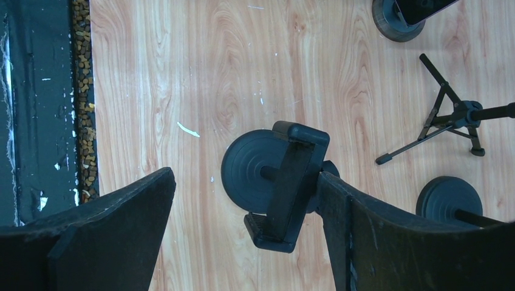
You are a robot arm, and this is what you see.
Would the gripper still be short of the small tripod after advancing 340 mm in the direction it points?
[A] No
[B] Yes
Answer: [A] No
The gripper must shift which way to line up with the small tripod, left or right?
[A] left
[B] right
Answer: [B] right
